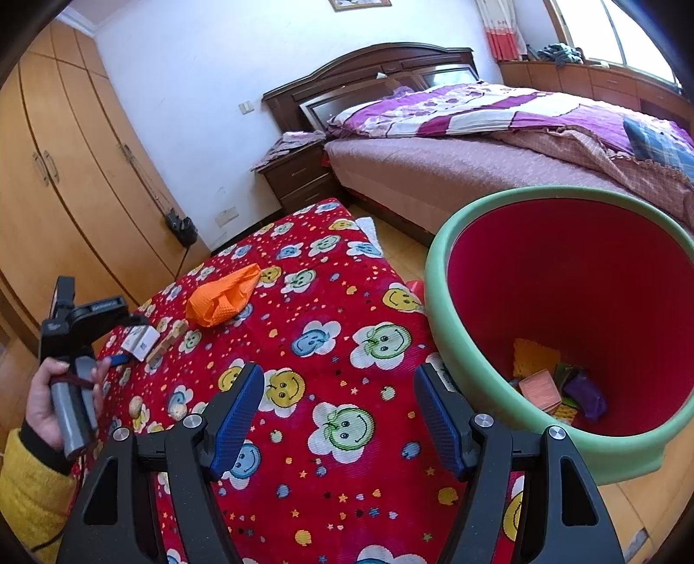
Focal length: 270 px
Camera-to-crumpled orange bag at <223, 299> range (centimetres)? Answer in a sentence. In camera coordinates, the crumpled orange bag at <223, 299> has a depth of 25.1 cm.
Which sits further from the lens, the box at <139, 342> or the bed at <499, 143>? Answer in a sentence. Between the bed at <499, 143> and the box at <139, 342>, the object deeper in the scene is the bed.
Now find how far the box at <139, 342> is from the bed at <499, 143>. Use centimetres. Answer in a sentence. The distance from the bed at <499, 143> to the box at <139, 342> is 99.4 cm.
